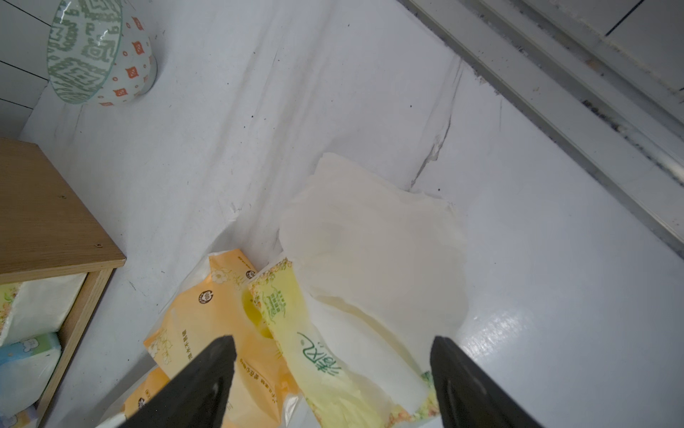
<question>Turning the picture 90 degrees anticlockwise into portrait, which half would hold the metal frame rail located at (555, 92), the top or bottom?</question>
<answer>top</answer>
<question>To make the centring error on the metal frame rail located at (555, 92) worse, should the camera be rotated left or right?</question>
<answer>left</answer>
